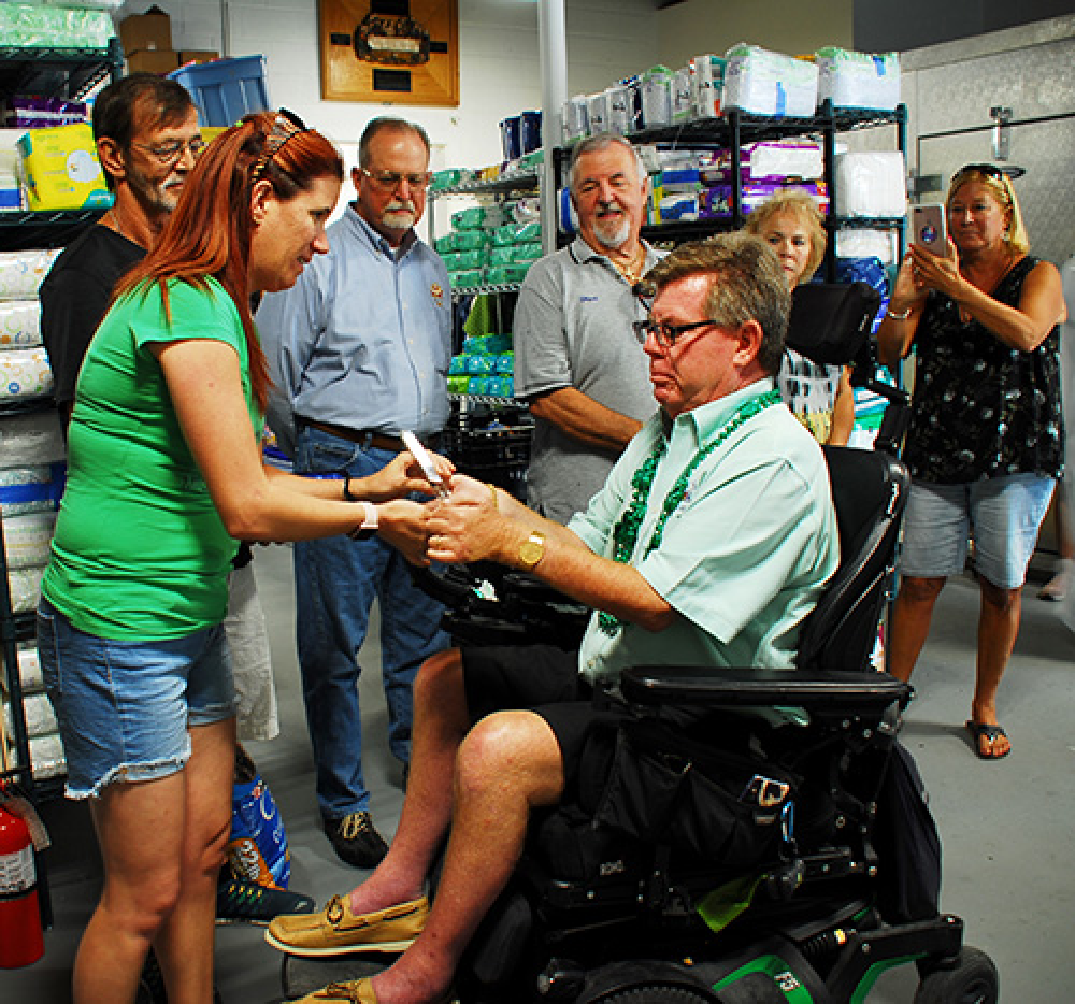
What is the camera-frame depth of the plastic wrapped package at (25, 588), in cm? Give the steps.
Edges: (25, 568), (24, 613)
Real size across the view ≈ 11.0 cm
Apparent size = √((25 − 24)² + (613 − 568)²) = 45 px
Focal length ≈ 1110 px
Depth = focal length × real size / apparent size = 1110 × 11.0 / 45 = 271.3 cm
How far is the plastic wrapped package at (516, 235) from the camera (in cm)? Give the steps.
Edges: (491, 236), (540, 231)
Real size across the view ≈ 22.7 cm
Apparent size = √((540 − 491)² + (236 − 231)²) = 49 px
Depth = focal length × real size / apparent size = 1110 × 22.7 / 49 = 514.2 cm
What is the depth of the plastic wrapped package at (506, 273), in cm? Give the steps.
Edges: (485, 275), (529, 269)
Real size across the view ≈ 20.7 cm
Apparent size = √((529 − 485)² + (275 − 269)²) = 44 px
Depth = focal length × real size / apparent size = 1110 × 20.7 / 44 = 522.2 cm
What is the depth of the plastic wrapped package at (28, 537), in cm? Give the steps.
Edges: (28, 514), (28, 567)
Real size across the view ≈ 13.3 cm
Apparent size = 567 − 514 = 53 px
Depth = focal length × real size / apparent size = 1110 × 13.3 / 53 = 278.5 cm
